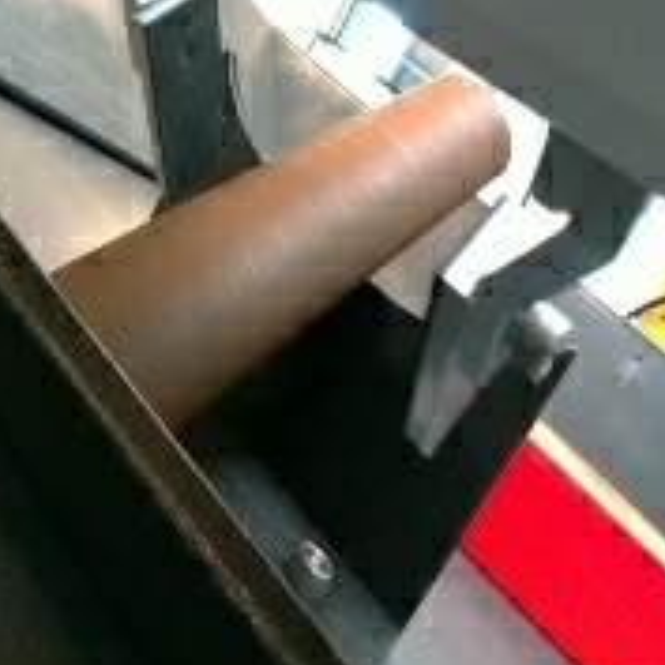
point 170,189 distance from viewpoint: 16.3 cm
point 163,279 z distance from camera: 10.5 cm
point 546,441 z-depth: 29.6 cm
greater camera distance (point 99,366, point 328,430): point 328,430
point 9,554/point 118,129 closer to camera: point 9,554
